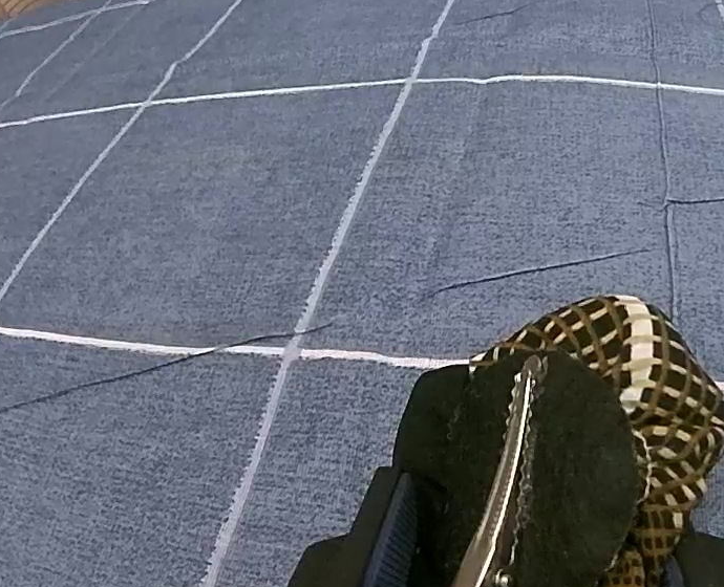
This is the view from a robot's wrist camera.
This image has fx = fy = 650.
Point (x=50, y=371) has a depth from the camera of 7 in.
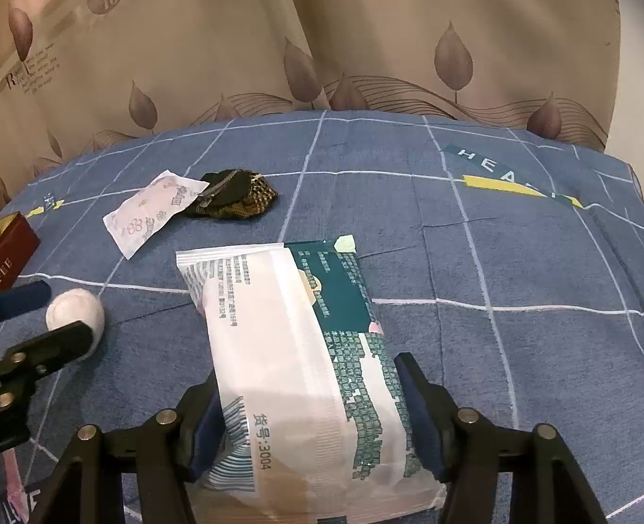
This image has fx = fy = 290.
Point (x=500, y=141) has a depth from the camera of 11 in.
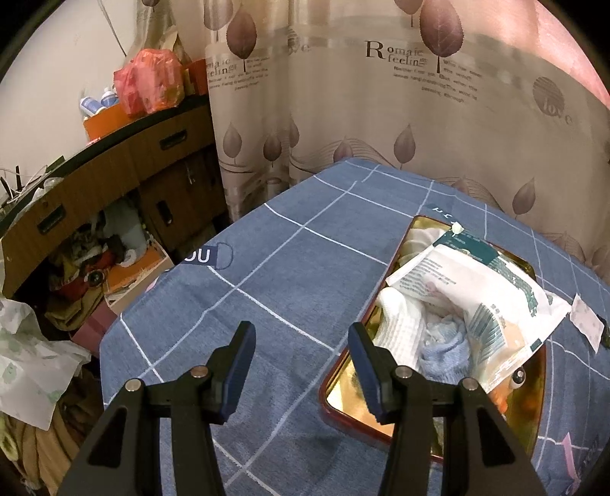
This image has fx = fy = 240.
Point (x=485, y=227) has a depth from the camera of 12 in.
